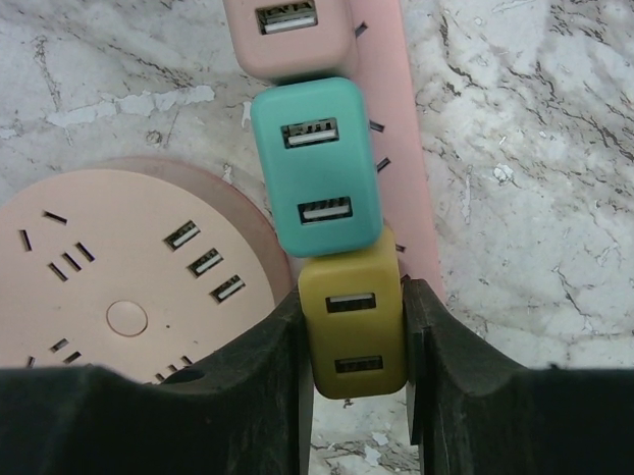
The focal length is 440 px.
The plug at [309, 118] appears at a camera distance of 9.7 cm.
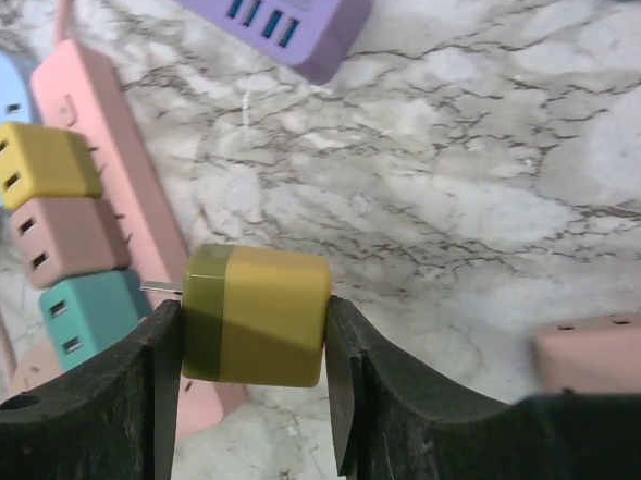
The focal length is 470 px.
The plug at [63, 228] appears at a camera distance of 22.2 cm.
